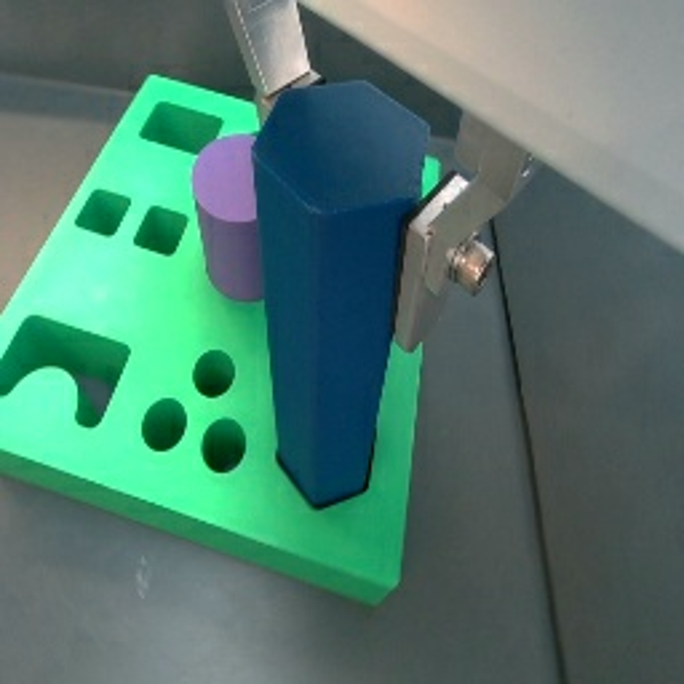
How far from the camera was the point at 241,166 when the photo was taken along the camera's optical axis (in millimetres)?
218

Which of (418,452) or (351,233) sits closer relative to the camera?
(351,233)

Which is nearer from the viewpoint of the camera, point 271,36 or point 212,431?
point 271,36

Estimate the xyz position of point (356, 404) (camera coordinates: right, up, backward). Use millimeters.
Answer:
(9, -18, -162)

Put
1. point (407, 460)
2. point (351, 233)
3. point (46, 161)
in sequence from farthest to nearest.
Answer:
1. point (46, 161)
2. point (407, 460)
3. point (351, 233)

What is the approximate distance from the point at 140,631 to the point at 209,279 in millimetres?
147

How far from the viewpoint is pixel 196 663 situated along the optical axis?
211 mm

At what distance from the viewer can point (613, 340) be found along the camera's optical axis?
25.7 centimetres

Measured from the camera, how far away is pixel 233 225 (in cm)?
20.4

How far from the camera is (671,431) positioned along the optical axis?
0.221 metres

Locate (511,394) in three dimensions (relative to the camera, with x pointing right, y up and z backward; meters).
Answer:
(0.126, -0.028, -0.295)

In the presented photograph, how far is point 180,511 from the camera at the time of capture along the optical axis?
0.635ft

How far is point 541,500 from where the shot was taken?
257 millimetres

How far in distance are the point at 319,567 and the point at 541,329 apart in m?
0.201

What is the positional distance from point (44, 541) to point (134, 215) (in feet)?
0.494

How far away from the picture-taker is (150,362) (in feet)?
0.729

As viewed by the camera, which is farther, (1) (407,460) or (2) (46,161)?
(2) (46,161)

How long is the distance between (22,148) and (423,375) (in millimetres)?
353

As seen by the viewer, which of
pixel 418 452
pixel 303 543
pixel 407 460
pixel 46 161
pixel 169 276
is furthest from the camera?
pixel 46 161

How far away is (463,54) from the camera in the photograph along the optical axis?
75 millimetres

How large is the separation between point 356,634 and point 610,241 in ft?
0.816

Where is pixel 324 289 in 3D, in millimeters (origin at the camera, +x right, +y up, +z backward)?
(-3, 11, -121)

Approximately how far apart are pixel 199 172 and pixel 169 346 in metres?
0.071
